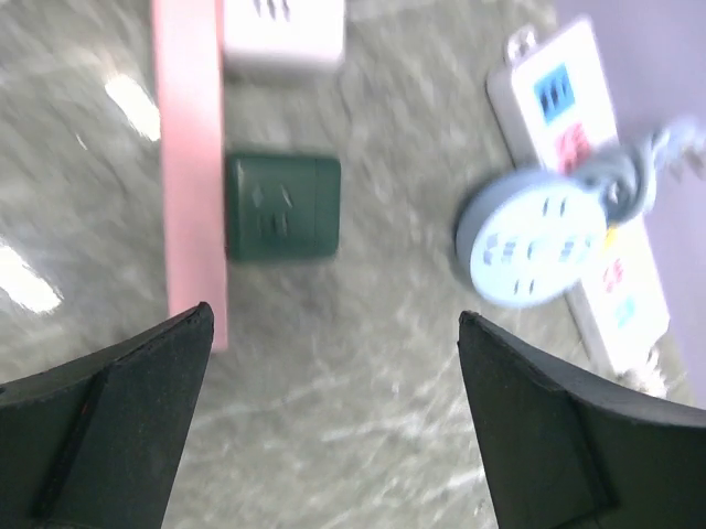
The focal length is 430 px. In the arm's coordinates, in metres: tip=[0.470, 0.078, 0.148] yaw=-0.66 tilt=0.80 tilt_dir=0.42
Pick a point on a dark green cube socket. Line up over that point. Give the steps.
Dark green cube socket: pixel (282, 197)
Where the gripper would land: (248, 256)
Error right in the image ≈ 0.004 m
Error up in the image ≈ 0.039 m
Image right, in the arm's axes = (cos(yaw), sin(yaw)) = (cos(-0.66), sin(-0.66)) = (0.790, -0.613)
Image up, in the arm's axes = (-sin(yaw), cos(yaw)) = (0.613, 0.790)
Move = error right · image right + error up · image up = 0.004 · (0.790, -0.613) + 0.039 · (0.613, 0.790) = (0.027, 0.028) m
Target = tip + move = (0.470, 0.078) + (0.027, 0.028) = (0.497, 0.106) m
Distance to move = √(0.027² + 0.028²) = 0.039 m
Lined up to begin with (within 0.02 m)? 0.039 ≥ 0.02, so no
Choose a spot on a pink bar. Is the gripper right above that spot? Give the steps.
Pink bar: pixel (188, 24)
Where the gripper would land: (248, 256)
Error right in the image ≈ -0.034 m
Error up in the image ≈ 0.112 m
Image right, in the arm's axes = (cos(yaw), sin(yaw)) = (cos(-0.66), sin(-0.66)) = (0.790, -0.613)
Image up, in the arm's axes = (-sin(yaw), cos(yaw)) = (0.613, 0.790)
Move = error right · image right + error up · image up = -0.034 · (0.790, -0.613) + 0.112 · (0.613, 0.790) = (0.042, 0.109) m
Target = tip + move = (0.470, 0.078) + (0.042, 0.109) = (0.512, 0.187) m
Distance to move = √(0.042² + 0.109²) = 0.117 m
Lined up (within 0.02 m)? 0.117 ≥ 0.02, so no
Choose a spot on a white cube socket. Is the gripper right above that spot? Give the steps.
White cube socket: pixel (276, 39)
Where the gripper would land: (248, 256)
Error right in the image ≈ 0.003 m
Error up in the image ≈ 0.110 m
Image right, in the arm's axes = (cos(yaw), sin(yaw)) = (cos(-0.66), sin(-0.66)) = (0.790, -0.613)
Image up, in the arm's axes = (-sin(yaw), cos(yaw)) = (0.613, 0.790)
Move = error right · image right + error up · image up = 0.003 · (0.790, -0.613) + 0.110 · (0.613, 0.790) = (0.070, 0.085) m
Target = tip + move = (0.470, 0.078) + (0.070, 0.085) = (0.540, 0.163) m
Distance to move = √(0.070² + 0.085²) = 0.110 m
Lined up (within 0.02 m)? 0.110 ≥ 0.02, so no
